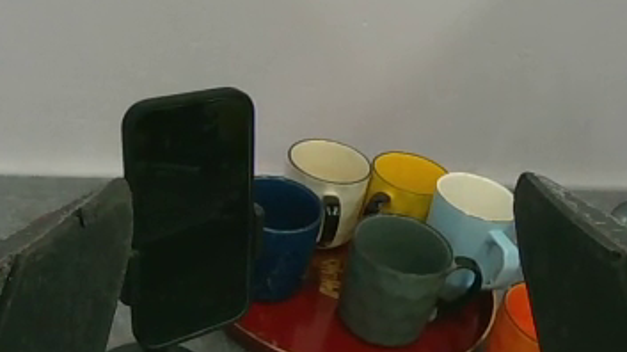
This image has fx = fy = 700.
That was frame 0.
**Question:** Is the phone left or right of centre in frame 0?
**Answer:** left

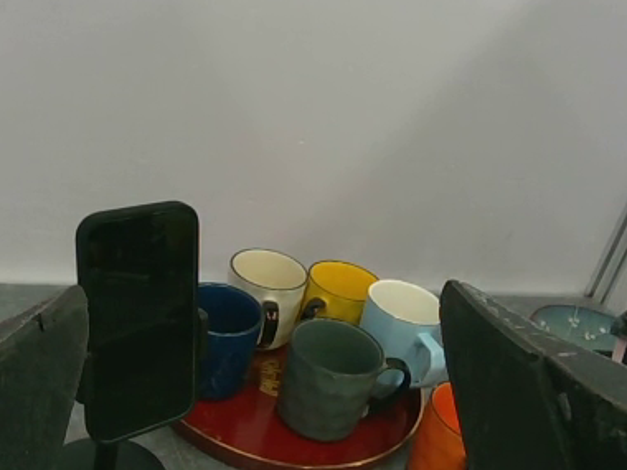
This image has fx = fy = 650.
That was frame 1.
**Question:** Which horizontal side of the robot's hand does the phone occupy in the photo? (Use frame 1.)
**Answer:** left

